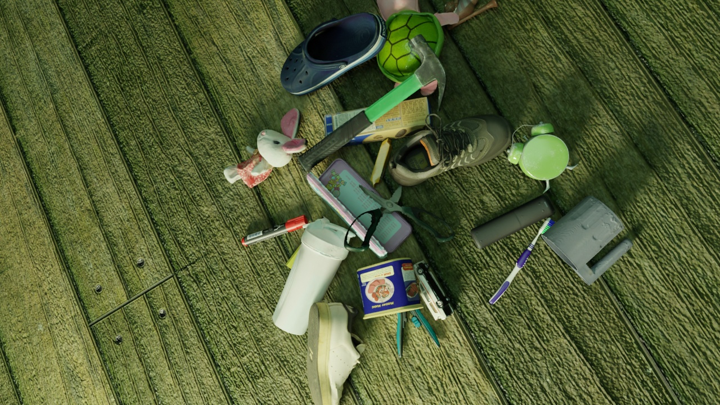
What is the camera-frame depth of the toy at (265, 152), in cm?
103.9
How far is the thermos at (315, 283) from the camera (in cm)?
99.2
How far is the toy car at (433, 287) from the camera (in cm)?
95.7
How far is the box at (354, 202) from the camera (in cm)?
97.7
